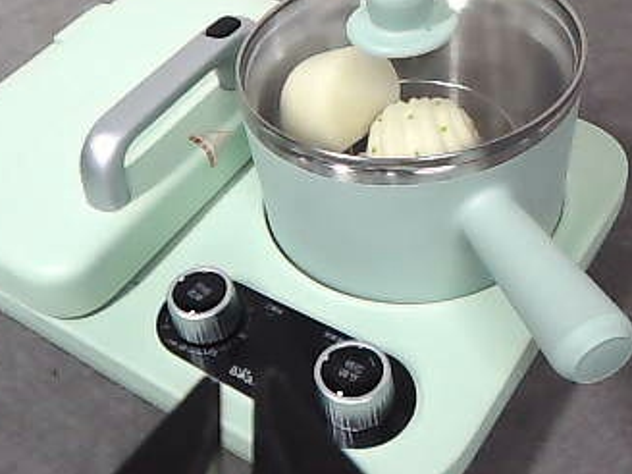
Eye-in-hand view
> Let me know the depth of pixel (301, 207).
(a) 30.8 in (b) 15.6 in
b
> Could you check which is nearer to the camera, pixel (137, 237) or the small steamer at (411, 189)?
(a) the small steamer at (411, 189) (b) pixel (137, 237)
a
> Which is nearest the camera out of pixel (530, 407) and pixel (540, 318)?
(a) pixel (530, 407) (b) pixel (540, 318)
b
> Need depth of pixel (128, 336) from the camera.
(a) 16.6 in (b) 3.8 in (c) 10.2 in (d) 6.2 in
a
> Tell me the distance from the viewpoint to pixel (178, 438).
(a) 4.0 in (b) 8.4 in (c) 1.9 in (d) 0.9 in
a
